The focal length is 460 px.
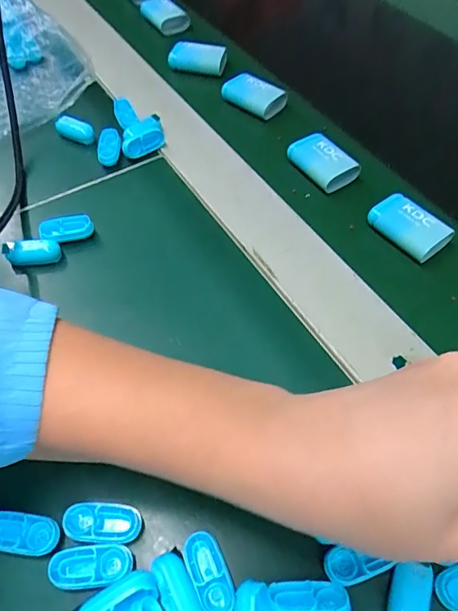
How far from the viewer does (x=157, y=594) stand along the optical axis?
0.633 ft

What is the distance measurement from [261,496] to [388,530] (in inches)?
1.64

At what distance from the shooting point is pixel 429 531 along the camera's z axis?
0.476 ft

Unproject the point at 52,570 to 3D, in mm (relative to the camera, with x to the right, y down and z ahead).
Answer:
(-76, 113, 197)

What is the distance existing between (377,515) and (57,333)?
5.50 inches

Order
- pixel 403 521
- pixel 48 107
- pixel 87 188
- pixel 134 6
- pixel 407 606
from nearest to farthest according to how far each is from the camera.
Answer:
pixel 403 521 → pixel 407 606 → pixel 87 188 → pixel 48 107 → pixel 134 6

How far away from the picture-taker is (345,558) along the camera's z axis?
0.200 meters

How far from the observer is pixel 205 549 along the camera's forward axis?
7.97 inches

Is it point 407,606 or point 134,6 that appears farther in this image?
point 134,6

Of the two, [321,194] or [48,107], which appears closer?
[321,194]

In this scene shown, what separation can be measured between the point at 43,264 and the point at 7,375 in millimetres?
144

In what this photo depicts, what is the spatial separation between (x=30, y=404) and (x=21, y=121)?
0.961ft

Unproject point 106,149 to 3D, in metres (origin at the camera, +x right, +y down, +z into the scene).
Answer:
(-0.092, -0.117, 0.348)

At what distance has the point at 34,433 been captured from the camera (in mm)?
176

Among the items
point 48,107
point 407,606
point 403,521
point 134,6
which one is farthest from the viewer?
point 134,6

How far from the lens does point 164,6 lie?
19.11 inches

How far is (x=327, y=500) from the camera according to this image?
15.2cm

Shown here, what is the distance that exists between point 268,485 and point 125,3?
0.565m

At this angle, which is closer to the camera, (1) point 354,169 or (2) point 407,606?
(2) point 407,606

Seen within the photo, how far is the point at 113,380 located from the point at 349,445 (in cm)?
9.1

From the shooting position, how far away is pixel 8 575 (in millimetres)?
204

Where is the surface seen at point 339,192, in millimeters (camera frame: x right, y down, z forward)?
(84, -85, 349)

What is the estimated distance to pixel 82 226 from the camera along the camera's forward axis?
305 millimetres
